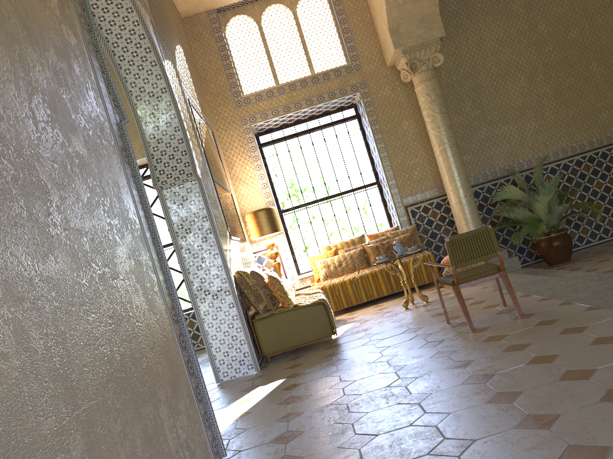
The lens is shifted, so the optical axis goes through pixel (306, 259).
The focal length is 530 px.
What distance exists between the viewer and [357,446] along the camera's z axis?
407 centimetres

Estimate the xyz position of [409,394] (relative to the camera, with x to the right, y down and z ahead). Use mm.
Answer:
(952, 1261, 4916)

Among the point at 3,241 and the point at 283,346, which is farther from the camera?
the point at 283,346

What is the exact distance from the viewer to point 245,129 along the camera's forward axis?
13.1 meters

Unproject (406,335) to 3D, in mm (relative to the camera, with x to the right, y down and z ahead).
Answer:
(1417, 1089, 7533)

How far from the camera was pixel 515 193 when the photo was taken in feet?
39.2

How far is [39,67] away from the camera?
3.26 m

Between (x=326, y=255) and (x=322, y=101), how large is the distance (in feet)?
12.6

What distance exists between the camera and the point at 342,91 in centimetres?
1310

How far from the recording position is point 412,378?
5417mm

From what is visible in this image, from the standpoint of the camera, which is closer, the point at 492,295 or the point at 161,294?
the point at 161,294

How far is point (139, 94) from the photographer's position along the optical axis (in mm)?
7970

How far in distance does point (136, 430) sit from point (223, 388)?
476 centimetres

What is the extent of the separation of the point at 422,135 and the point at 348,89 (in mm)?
2181

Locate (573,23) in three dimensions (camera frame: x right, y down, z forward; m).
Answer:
(6.58, -5.84, 13.08)

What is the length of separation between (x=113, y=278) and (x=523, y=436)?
283cm

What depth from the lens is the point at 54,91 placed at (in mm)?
3399

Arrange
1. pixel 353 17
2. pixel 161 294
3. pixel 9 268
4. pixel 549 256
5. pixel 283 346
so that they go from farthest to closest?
pixel 353 17 → pixel 549 256 → pixel 283 346 → pixel 161 294 → pixel 9 268

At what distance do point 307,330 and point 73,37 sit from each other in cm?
557

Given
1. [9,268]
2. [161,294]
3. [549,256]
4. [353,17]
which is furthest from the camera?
[353,17]

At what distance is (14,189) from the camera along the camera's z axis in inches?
99.1

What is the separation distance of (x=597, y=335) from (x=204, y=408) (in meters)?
3.67

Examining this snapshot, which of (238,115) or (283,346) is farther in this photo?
(238,115)
